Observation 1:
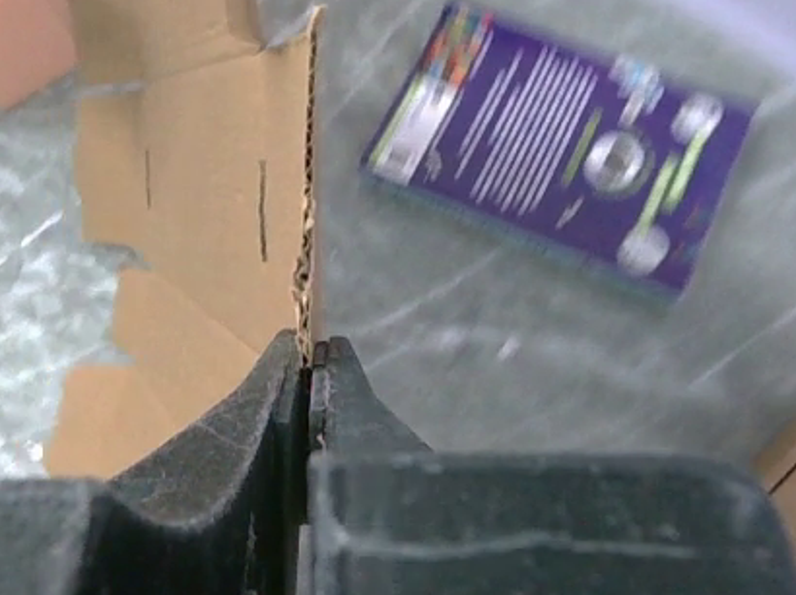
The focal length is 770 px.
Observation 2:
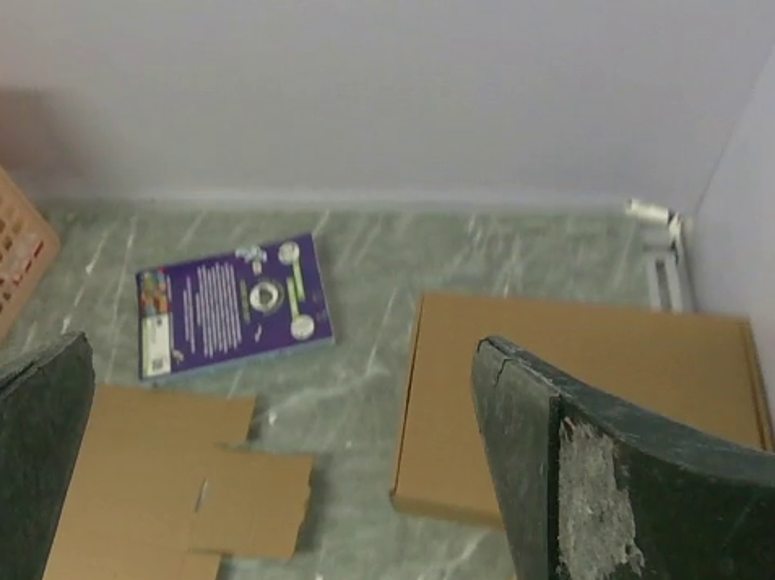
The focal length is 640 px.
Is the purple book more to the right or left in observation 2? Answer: left
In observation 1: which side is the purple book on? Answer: right
